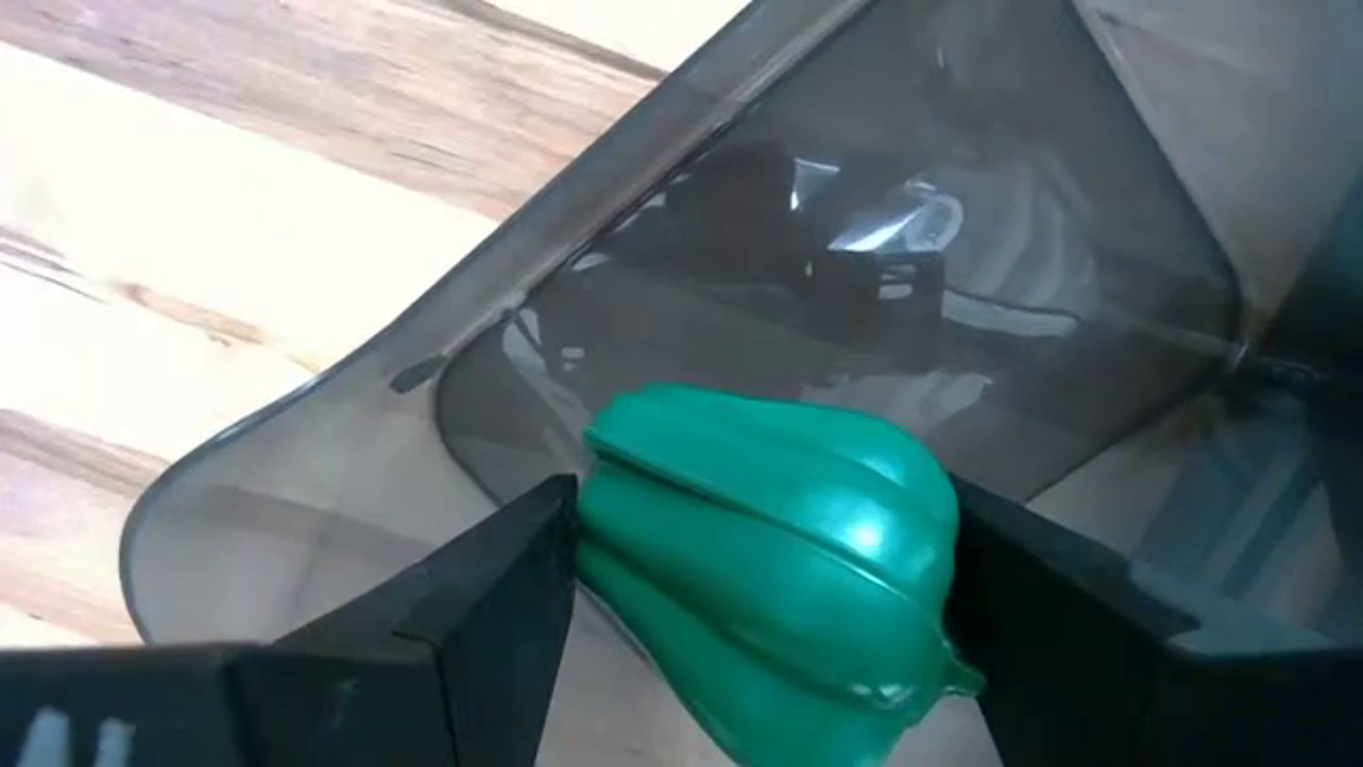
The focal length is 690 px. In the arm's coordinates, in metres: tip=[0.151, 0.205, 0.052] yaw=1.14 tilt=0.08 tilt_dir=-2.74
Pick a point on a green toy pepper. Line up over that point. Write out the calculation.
Green toy pepper: pixel (769, 508)
Where the gripper would land: (761, 502)
Error right in the picture ≈ 0.000 m
Error up in the picture ≈ 0.011 m
Picture right, in the arm's axes = (cos(yaw), sin(yaw)) = (cos(1.14), sin(1.14)) = (0.418, 0.909)
Picture up, in the arm's axes = (-sin(yaw), cos(yaw)) = (-0.909, 0.418)
Move = error right * picture right + error up * picture up = 0.000 * (0.418, 0.909) + 0.011 * (-0.909, 0.418) = (-0.010, 0.005) m
Target = tip + move = (0.151, 0.205) + (-0.010, 0.005) = (0.141, 0.210) m
Length of the move = sqrt((-0.010)^2 + 0.005^2) = 0.011 m
Lined up already (within 0.02 m)? 0.011 < 0.02, so yes
